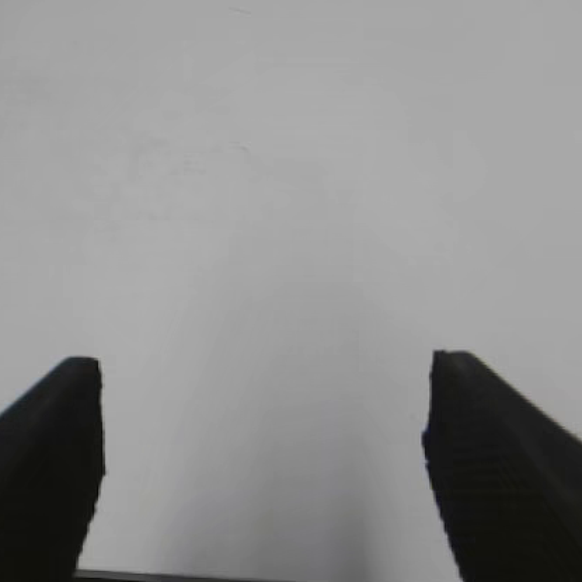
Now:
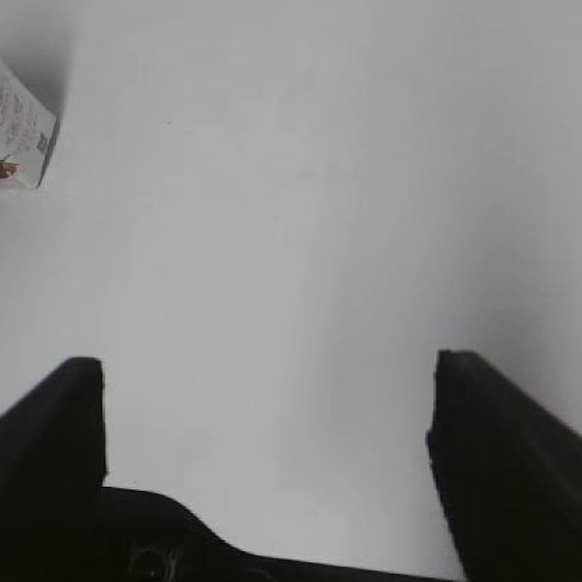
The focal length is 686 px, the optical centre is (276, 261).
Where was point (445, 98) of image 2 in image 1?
[283, 166]
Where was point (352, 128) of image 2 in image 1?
[201, 180]
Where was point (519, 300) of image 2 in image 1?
[344, 323]
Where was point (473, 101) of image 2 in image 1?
[306, 170]
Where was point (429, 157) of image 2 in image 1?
[268, 208]
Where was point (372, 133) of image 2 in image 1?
[219, 186]
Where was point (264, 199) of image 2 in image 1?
[113, 229]
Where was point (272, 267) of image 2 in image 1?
[115, 285]
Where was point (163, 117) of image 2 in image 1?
[20, 155]
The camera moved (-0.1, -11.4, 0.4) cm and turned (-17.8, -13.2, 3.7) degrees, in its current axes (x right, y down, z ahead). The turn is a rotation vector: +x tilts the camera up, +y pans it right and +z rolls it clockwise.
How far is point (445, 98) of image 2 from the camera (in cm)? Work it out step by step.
Same point in image 1: (283, 166)
Lens distortion: small
With the camera's turn undone = (283, 166) rotated by (17.8, 13.2, -3.7) degrees = (440, -82)
Disparity in y = -82 - 98 = -180 px
Pixels from centre = -82 - 261 = -343 px
Depth = (focal length · move down - pixels from centre · move ahead) / disparity = (686 · (-11.4) - (-343) · 0.4) / (-180) = (-7820.4 - (-137.2)) / (-180) = -7683.2 / (-180) = 42.7 cm
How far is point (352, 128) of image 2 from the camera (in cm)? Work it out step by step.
Same point in image 1: (201, 180)
Lens distortion: small
With the camera's turn undone = (201, 180) rotated by (17.8, 13.2, -3.7) degrees = (348, -53)
Disparity in y = -53 - 128 = -181 px
Pixels from centre = -53 - 261 = -314 px
Depth = (focal length · move down - pixels from centre · move ahead) / disparity = (686 · (-11.4) - (-314) · 0.4) / (-181) = (-7820.4 - (-125.6)) / (-181) = -7694.8 / (-181) = 42.5 cm
